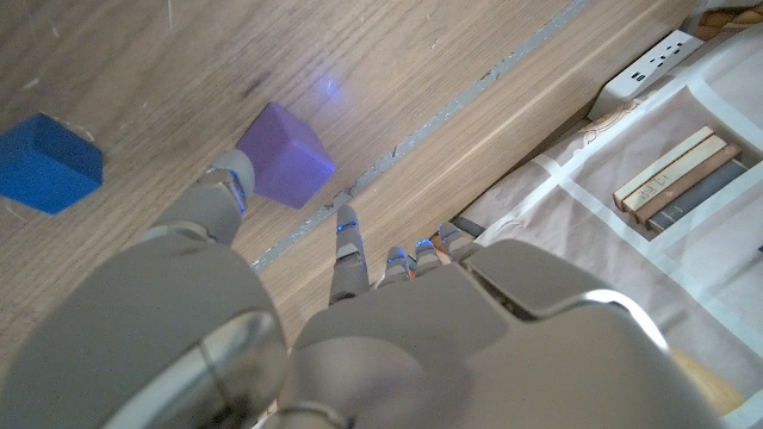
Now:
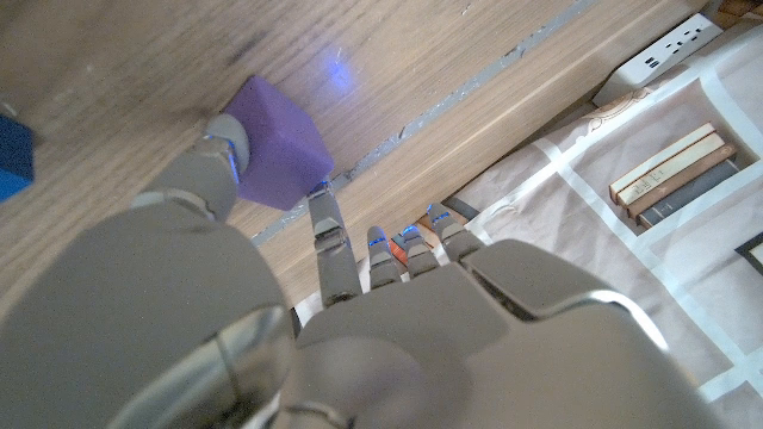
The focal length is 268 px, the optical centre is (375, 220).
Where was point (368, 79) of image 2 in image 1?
[357, 104]
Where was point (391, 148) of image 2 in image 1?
[387, 166]
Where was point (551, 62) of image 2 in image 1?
[530, 82]
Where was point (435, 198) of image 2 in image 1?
[442, 217]
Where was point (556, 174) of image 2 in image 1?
[557, 187]
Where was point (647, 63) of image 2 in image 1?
[634, 78]
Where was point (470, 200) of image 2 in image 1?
[475, 218]
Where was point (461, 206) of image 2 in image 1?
[468, 225]
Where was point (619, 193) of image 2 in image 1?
[624, 200]
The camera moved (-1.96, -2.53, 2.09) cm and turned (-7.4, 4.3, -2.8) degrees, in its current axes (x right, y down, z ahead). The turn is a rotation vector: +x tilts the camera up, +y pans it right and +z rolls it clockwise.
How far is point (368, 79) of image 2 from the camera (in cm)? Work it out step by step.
In image 1: (357, 104)
Lens distortion: small, but non-square pixels can throw off triangulation
Depth by eye ≈ 16.9 cm
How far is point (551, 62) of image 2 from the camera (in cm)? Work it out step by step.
In image 1: (530, 82)
Lens distortion: small, but non-square pixels can throw off triangulation
Depth by eye ≈ 27.9 cm
